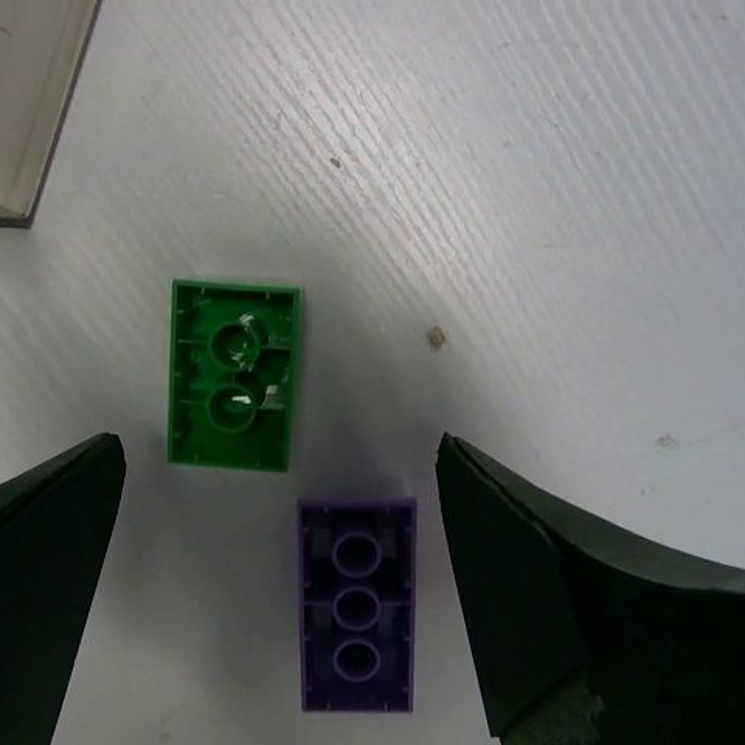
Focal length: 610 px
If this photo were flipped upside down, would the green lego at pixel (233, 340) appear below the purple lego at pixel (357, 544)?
yes
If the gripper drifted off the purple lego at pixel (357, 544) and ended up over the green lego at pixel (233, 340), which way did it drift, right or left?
left
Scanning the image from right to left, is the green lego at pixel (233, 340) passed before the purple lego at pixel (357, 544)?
no
